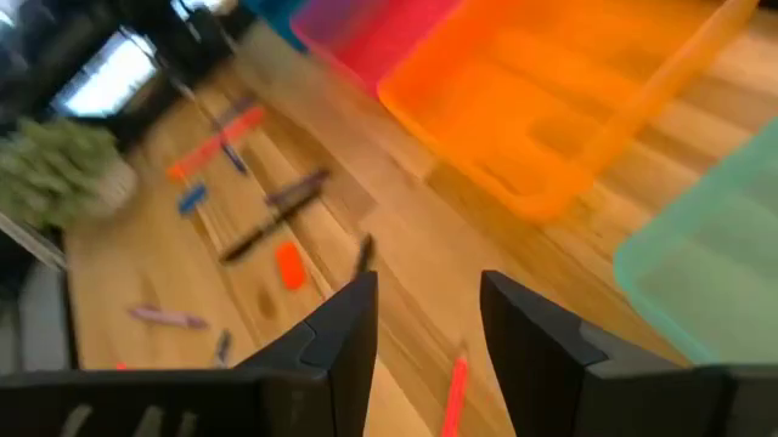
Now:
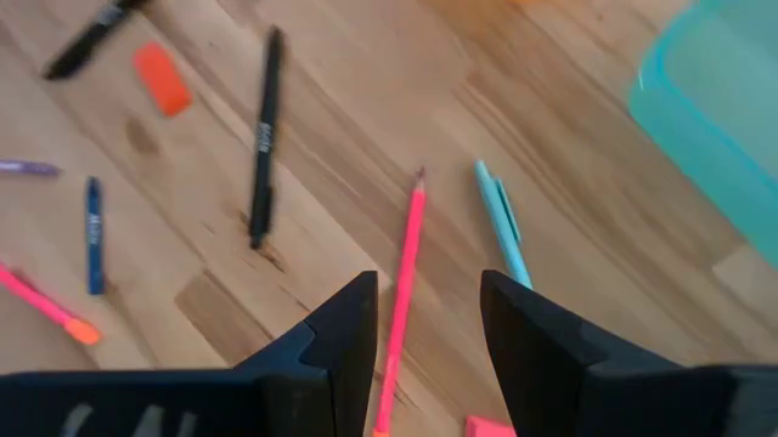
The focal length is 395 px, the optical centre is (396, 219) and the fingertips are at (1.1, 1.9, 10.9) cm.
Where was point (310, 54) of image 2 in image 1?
[390, 254]
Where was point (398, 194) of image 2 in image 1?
[447, 365]
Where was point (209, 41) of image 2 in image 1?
[325, 243]
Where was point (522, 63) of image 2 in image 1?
[541, 265]
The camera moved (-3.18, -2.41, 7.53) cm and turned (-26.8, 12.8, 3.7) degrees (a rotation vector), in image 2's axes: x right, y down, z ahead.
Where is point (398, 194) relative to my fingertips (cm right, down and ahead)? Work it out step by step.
Same point in image 1: (447, 365)
Lens distortion: small
Corrected for the turn = (447, 365) rotated by (26.8, -12.8, -3.7) degrees = (359, 173)
Parallax in x = 359 - 398 = -39 px
Pixels from centre = 359 - 396 = -37 px
Depth = (focal length * move right - pixels from centre * move ahead) / parallax = (395 * (-3.18) - (-37) * 7.53) / (-39) = (-1256.1 - (-278.61)) / (-39) = -977.49 / (-39) = 25.1 cm
Right of the camera = (x - centre x) * depth / focal length = (398 - 396) * 25.1 / 395 = 0.1 cm
Down from the camera = (y - centre y) * depth / focal length = (194 - 219) * 25.1 / 395 = -1.6 cm
From the fingertips = (right, down, depth) - fingertips = (0.1, -1.6, 25.1) - (1.1, 1.9, 10.9) = (-1.0, -3.5, 14.2) cm
Between the fingers? no
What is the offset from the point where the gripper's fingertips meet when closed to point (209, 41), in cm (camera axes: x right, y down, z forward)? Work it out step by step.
Same point in image 1: (325, 243)
Lens distortion: small, but there's too little parallax to triangulate reliably
Estimated depth ~ 27.0 cm
Right of the camera ~ -12.9 cm
Down from the camera ~ -12.3 cm
From the fingertips = (right, down, depth) - fingertips = (-12.9, -12.3, 27.0) - (1.1, 1.9, 10.9) = (-14.0, -14.2, 16.1) cm
Between the fingers? no
